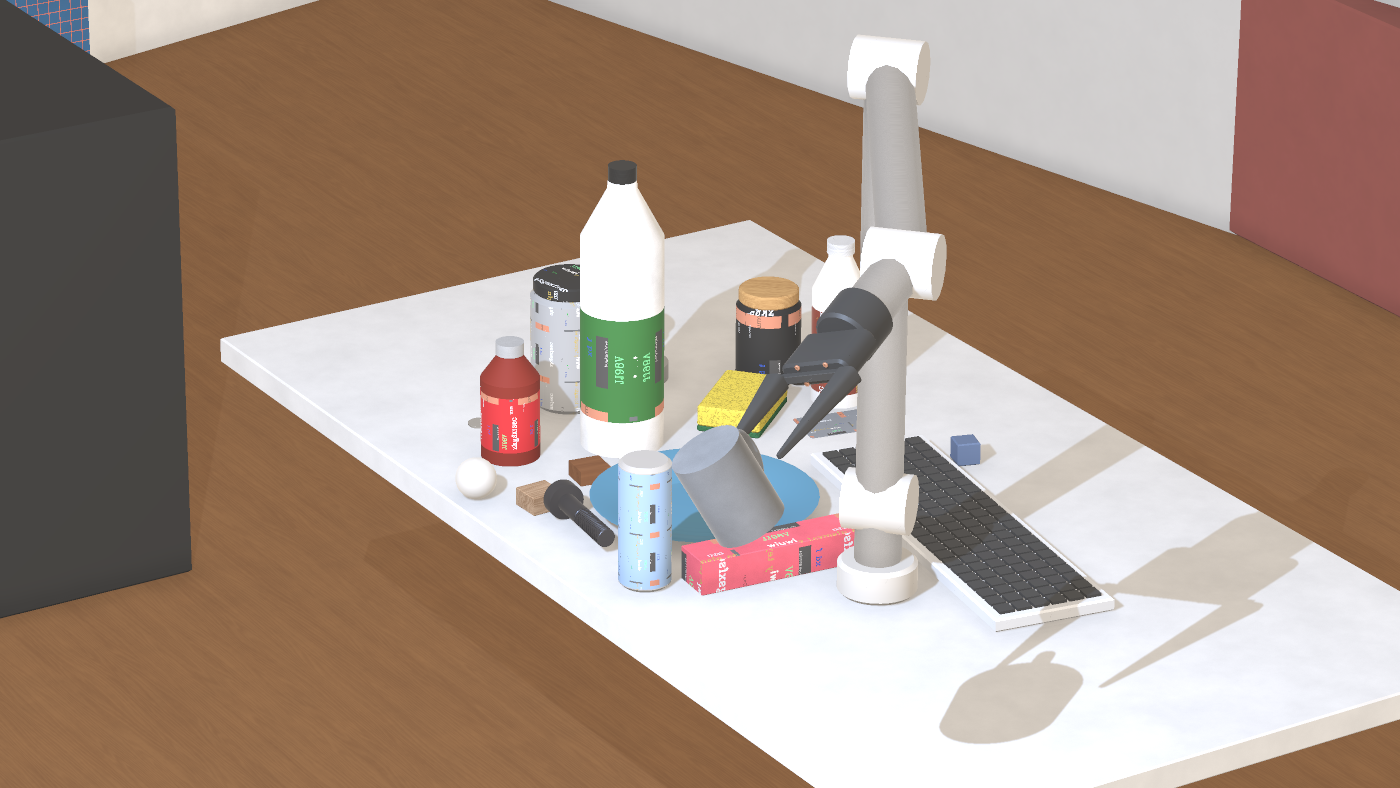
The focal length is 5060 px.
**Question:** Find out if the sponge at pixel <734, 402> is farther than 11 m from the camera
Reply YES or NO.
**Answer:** NO.

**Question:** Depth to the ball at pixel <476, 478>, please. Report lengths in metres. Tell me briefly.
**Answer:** The ball at pixel <476, 478> appears at a camera distance of 5.17 m.

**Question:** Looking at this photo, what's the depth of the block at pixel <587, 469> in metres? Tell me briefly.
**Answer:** The estimated depth of the block at pixel <587, 469> from the camera is 5.23 m.

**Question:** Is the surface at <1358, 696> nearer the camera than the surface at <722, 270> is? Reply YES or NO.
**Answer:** YES.

